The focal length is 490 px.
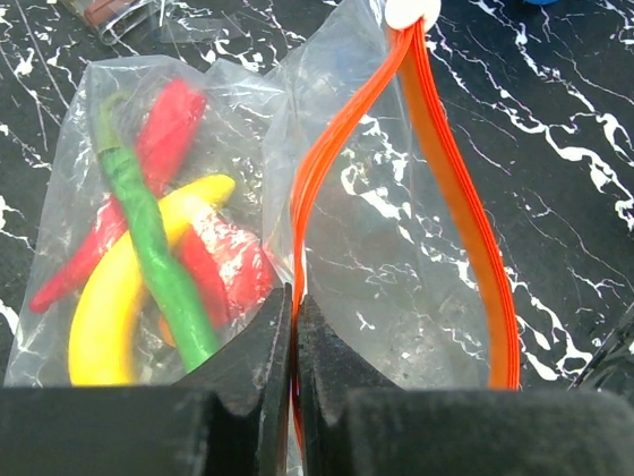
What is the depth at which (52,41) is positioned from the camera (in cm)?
32.9

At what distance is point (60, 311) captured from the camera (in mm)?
287

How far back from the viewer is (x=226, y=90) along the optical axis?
34.2 centimetres

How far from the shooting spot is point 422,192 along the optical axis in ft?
1.155

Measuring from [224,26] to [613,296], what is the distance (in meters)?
0.344

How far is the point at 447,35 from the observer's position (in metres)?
0.391

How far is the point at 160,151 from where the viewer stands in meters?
0.313

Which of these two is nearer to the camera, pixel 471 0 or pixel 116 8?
pixel 116 8

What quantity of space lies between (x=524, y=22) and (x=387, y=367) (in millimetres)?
304

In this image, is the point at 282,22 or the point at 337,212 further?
the point at 282,22

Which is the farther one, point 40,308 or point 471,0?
point 471,0

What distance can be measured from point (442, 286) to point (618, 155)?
0.190 m

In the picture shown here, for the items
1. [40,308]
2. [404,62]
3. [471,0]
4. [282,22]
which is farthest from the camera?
[471,0]

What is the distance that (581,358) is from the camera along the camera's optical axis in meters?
0.343

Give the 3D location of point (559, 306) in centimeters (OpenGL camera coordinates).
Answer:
(17.1, -4.9, -35.0)

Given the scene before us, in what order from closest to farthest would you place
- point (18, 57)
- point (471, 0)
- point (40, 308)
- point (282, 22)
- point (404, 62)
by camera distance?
point (404, 62) < point (40, 308) < point (18, 57) < point (282, 22) < point (471, 0)

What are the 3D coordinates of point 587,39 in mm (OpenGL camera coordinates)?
(226, 167, -416)

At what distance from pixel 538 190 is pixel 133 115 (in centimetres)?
29.5

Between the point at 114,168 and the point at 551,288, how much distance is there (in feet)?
1.014

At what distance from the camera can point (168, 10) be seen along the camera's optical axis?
0.349 m

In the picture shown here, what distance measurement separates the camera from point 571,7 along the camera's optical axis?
0.422 metres

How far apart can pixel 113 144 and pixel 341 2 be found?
197 millimetres

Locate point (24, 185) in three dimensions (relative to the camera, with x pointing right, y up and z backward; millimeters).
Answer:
(-185, 33, -302)
